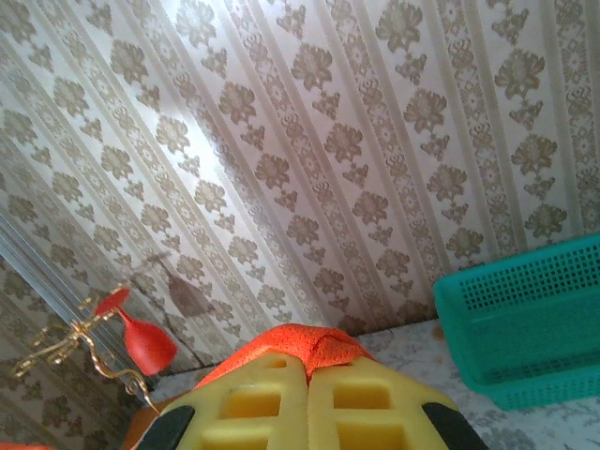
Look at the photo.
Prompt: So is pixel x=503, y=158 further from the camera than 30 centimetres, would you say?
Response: Yes.

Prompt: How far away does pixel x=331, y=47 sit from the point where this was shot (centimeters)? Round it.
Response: 56 centimetres.

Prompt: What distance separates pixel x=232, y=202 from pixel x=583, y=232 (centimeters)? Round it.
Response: 65 centimetres.

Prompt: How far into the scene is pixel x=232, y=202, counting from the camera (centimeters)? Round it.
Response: 72 centimetres.

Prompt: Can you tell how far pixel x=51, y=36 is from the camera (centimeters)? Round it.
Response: 61 centimetres.

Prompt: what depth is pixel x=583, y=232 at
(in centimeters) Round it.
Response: 65 centimetres.

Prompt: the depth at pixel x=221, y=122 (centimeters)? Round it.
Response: 64 centimetres.

